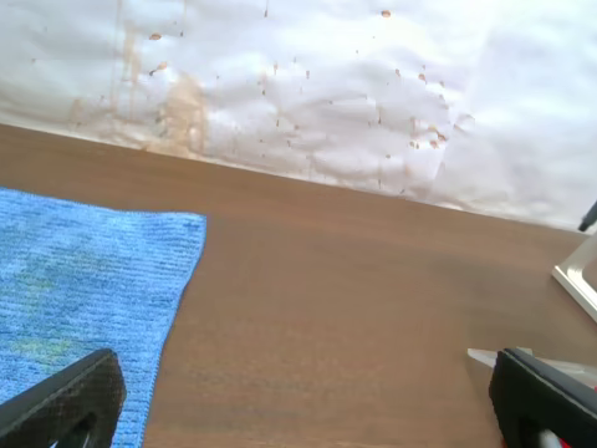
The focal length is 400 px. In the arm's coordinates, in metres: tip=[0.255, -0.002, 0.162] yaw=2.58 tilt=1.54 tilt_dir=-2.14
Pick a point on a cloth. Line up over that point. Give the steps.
Cloth: at (50, 278)
Spot straight below the gripper: below the picture
Gap right in the picture ≈ -0.187 m
Gap up in the picture ≈ 0.190 m
Picture right, in the arm's axes = (cos(yaw), sin(yaw)) = (cos(2.58), sin(2.58)) = (-0.846, 0.533)
Picture up, in the arm's axes = (-sin(yaw), cos(yaw)) = (-0.533, -0.846)
Move = gap right · picture right + gap up · picture up = -0.187 · (-0.846, 0.533) + 0.190 · (-0.533, -0.846) = (0.057, -0.260) m
New position = tip + move = (0.255, -0.002) + (0.057, -0.260) = (0.312, -0.262) m
Distance to move = √(0.057² + (-0.260)²) = 0.266 m
Lined up already (within 0.02 m)? 0.266 ≥ 0.02, so no
